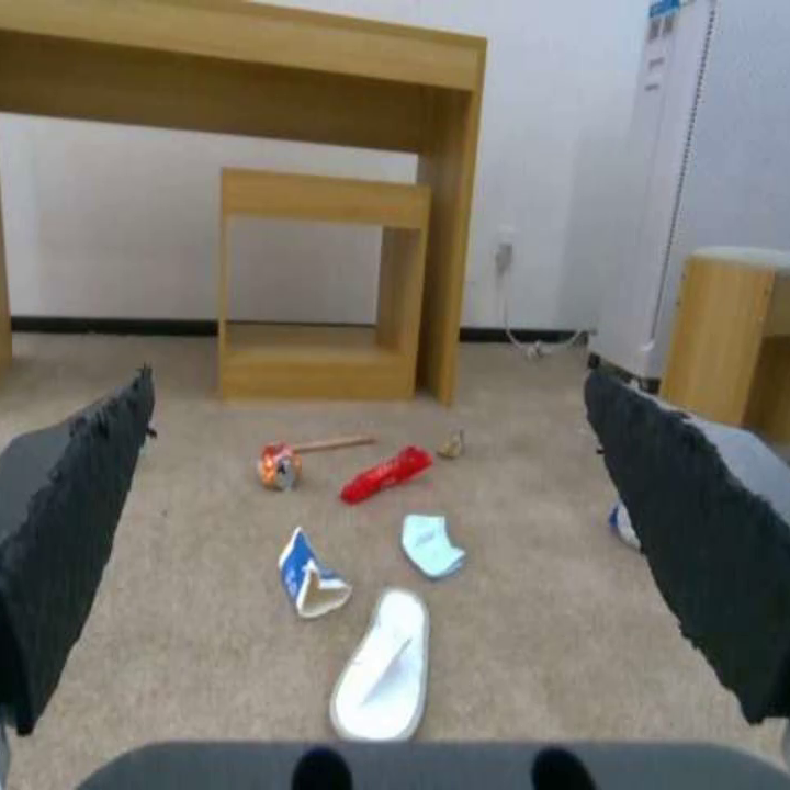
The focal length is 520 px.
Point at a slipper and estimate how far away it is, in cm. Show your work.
Pixel: (381, 689)
Edge pixels: (349, 661), (427, 670)
Span in pixels = √((427 − 349)² + (670 − 661)²) = 79 px
Actual span ≈ 10.3 cm
Depth = focal length × actual span ÷ span in pixels = 520 × 10.3 ÷ 79 = 67.8 cm
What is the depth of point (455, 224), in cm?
149.3
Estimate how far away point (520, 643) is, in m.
0.78
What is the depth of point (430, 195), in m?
1.48
